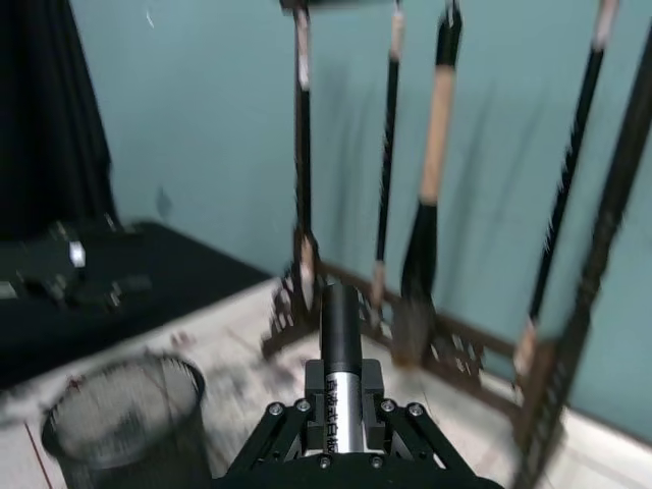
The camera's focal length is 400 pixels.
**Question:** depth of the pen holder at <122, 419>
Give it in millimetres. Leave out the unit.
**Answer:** 318

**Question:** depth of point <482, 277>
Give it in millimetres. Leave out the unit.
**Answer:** 392

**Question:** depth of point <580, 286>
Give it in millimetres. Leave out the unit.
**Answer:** 231

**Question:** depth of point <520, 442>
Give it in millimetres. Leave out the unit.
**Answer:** 276

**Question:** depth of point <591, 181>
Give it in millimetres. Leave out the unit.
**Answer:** 313

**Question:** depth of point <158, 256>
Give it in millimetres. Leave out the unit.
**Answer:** 659

